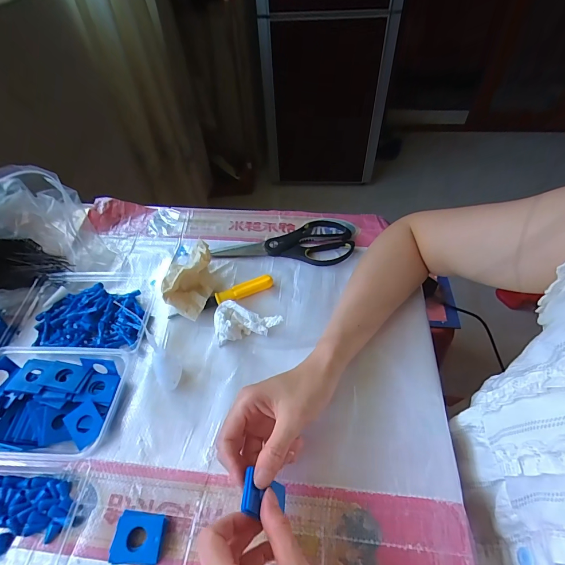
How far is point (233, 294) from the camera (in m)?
0.428
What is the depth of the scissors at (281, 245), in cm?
50.4
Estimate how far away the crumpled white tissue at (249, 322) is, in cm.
41.0
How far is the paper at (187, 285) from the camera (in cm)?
43.8
